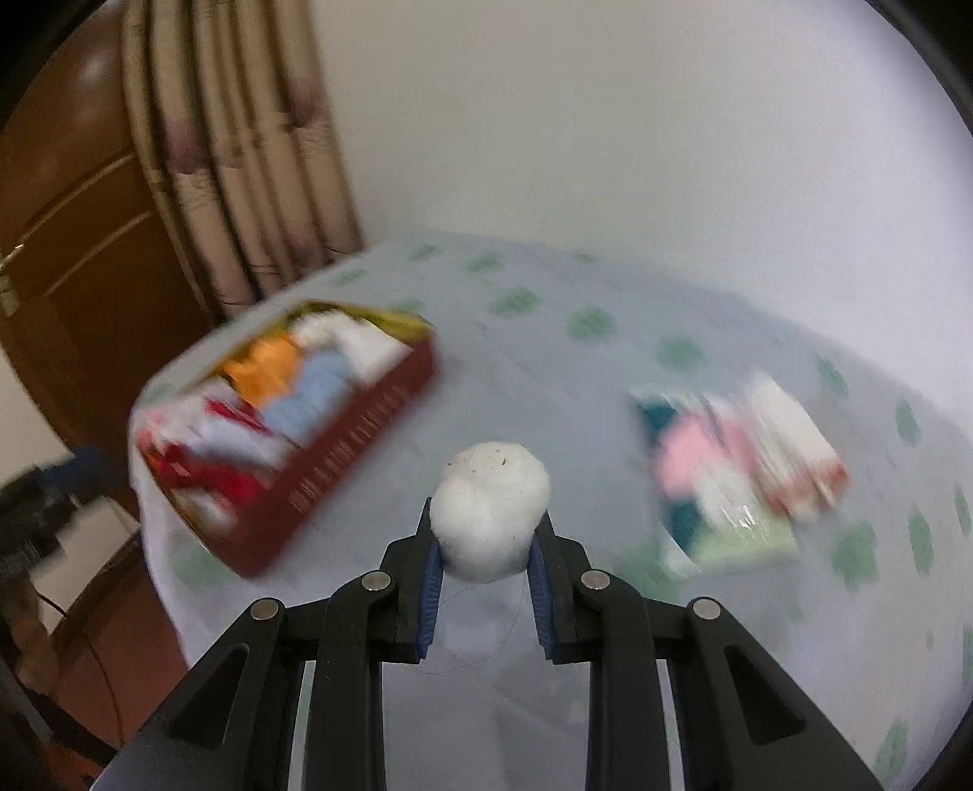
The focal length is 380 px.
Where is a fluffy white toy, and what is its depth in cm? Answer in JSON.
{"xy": [491, 498], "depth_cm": 10.1}
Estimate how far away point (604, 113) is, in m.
0.326
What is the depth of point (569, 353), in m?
0.327
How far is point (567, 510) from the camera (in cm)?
21.5
